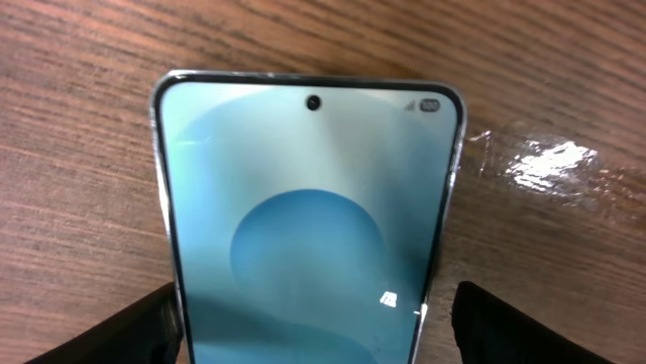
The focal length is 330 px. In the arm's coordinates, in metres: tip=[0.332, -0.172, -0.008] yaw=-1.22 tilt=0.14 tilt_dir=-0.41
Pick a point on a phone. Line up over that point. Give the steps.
Phone: at (308, 160)
Where the gripper would land: (320, 299)
Gap right in the image ≈ -0.004 m
Gap up in the image ≈ 0.043 m
Image right, in the arm's axes = (cos(yaw), sin(yaw)) = (cos(-1.22), sin(-1.22)) = (0.344, -0.939)
Image up, in the arm's axes = (-sin(yaw), cos(yaw)) = (0.939, 0.344)
Move = gap right × image right + gap up × image up = -0.004 × (0.344, -0.939) + 0.043 × (0.939, 0.344) = (0.039, 0.019) m
Goal = tip + move = (0.332, -0.172) + (0.039, 0.019) = (0.371, -0.153) m
Distance to move = √(0.039² + 0.019²) = 0.043 m
Lined up before moving (within 0.02 m)? 0.043 ≥ 0.02, so no
